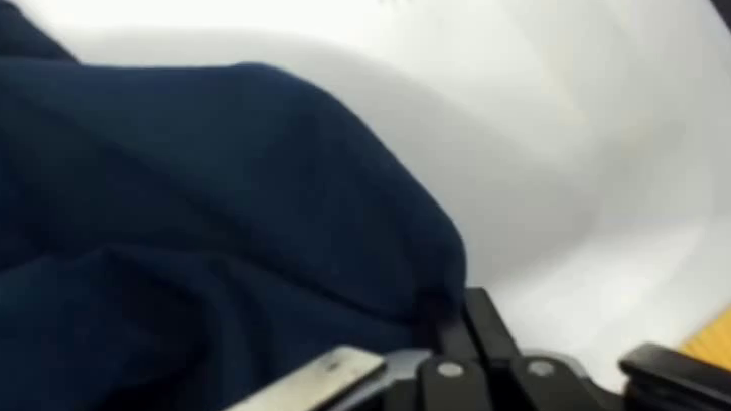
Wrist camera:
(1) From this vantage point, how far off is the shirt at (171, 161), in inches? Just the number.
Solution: 6.6
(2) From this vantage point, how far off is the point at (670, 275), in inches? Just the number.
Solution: 8.1
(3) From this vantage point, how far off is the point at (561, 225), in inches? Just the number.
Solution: 8.1
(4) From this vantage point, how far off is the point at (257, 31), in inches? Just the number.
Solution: 7.7
